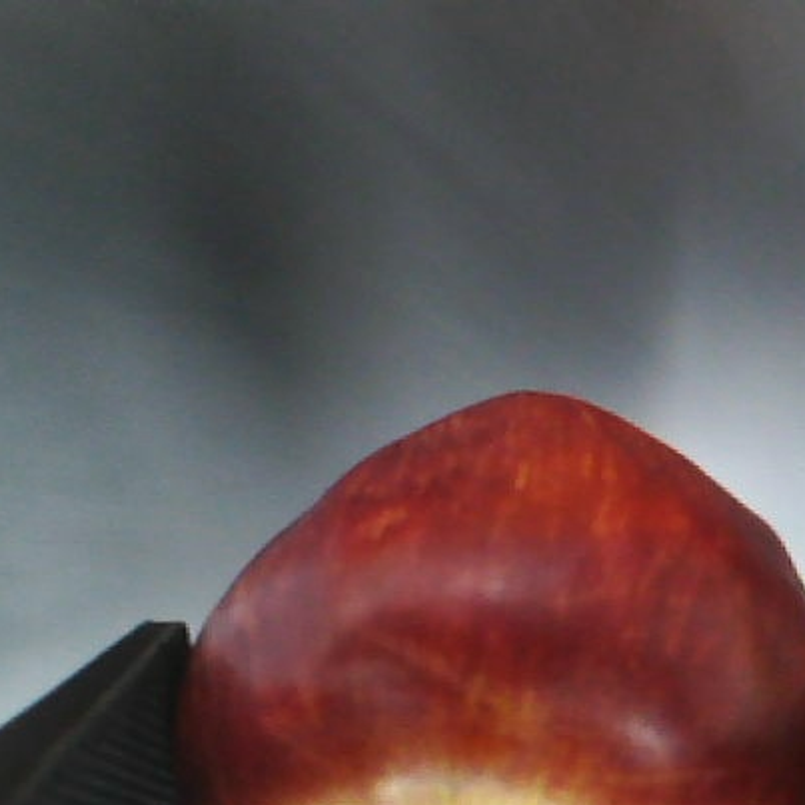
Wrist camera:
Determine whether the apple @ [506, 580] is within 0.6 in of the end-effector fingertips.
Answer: No
